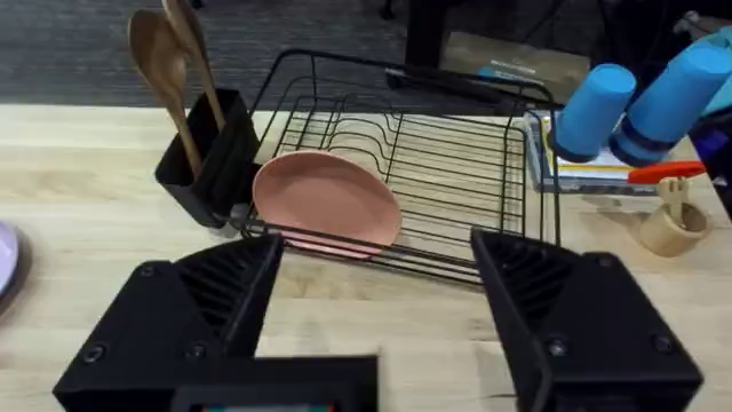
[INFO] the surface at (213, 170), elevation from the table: 0.114 metres
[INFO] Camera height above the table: 0.503 metres
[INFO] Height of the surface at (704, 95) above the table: 0.164 metres
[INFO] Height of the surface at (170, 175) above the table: 0.108 metres
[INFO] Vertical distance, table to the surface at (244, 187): 0.034 metres
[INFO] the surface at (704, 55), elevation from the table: 0.195 metres
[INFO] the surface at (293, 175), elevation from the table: 0.118 metres
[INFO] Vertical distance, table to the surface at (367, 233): 0.050 metres
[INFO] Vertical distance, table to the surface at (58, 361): 0.000 metres
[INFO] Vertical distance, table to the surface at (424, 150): 0.000 metres
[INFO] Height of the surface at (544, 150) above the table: 0.038 metres
